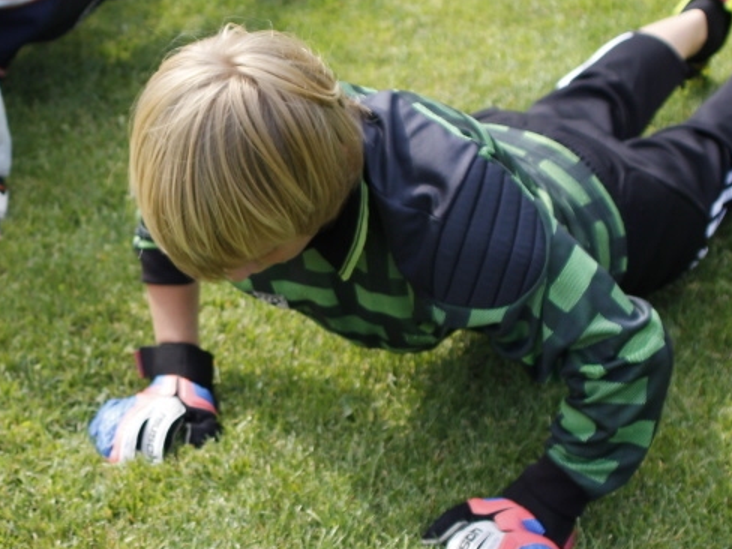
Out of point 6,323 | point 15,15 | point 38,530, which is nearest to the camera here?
point 38,530

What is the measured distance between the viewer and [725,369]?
142 inches

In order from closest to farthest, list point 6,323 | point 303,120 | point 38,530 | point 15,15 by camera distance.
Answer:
point 303,120, point 38,530, point 6,323, point 15,15

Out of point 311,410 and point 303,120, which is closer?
point 303,120

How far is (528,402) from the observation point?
136 inches

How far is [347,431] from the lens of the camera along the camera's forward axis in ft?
11.0

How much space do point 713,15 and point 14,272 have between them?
2.49m

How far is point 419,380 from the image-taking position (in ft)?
11.6

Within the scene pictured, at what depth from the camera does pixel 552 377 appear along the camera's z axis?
3241 mm

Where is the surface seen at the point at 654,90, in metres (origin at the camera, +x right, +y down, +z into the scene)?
(0.86, -0.56, 4.16)

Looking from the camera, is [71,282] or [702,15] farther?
[702,15]

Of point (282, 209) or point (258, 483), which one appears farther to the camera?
point (258, 483)

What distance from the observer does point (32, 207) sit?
4.20 metres

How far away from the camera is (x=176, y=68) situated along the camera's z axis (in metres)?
2.46

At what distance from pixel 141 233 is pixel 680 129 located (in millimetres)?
1621

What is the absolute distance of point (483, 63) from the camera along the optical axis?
4.97 meters

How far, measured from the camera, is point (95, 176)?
4.34 metres

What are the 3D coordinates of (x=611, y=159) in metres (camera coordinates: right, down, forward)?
(0.62, -0.30, 3.53)

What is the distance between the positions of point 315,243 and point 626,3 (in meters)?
2.95

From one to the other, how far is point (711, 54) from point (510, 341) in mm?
2292

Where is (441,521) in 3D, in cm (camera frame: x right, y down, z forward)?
(16, 54, 305)

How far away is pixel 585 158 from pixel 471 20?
195cm

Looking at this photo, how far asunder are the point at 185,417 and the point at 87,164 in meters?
1.43
